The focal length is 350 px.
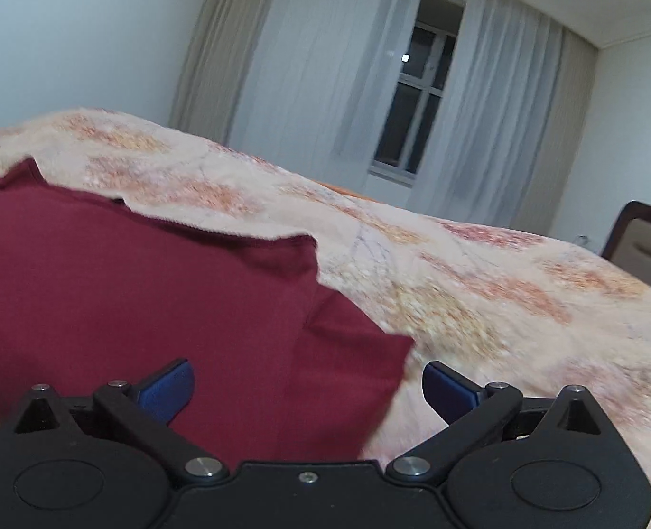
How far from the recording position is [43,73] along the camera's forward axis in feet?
3.751

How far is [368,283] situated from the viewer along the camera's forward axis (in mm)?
366

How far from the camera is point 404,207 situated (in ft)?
8.658

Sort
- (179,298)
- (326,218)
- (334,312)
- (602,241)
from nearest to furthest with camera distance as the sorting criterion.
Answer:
(179,298), (334,312), (326,218), (602,241)

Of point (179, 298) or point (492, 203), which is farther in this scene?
point (492, 203)

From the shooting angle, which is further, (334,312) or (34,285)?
(334,312)

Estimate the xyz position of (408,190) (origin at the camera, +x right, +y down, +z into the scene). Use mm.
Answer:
(636, -569, 2625)

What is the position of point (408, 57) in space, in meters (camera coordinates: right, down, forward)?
(0.805, -1.966, 2.895)

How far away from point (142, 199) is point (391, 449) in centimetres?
42.1

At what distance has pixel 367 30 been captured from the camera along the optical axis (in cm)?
223.7

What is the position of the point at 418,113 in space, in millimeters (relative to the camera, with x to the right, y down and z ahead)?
(887, -1429, 3066)

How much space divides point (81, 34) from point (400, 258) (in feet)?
6.608

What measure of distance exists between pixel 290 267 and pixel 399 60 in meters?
2.576

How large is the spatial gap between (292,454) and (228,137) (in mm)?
2782

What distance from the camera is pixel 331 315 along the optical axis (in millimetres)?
270

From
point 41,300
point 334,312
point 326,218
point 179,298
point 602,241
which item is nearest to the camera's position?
point 41,300

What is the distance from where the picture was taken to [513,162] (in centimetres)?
239.2

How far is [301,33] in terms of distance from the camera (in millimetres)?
2294

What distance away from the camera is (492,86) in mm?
2241

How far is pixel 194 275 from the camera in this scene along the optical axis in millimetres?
275

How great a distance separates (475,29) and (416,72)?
0.881 meters

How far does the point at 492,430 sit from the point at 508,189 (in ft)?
9.284

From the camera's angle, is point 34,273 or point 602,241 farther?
point 602,241
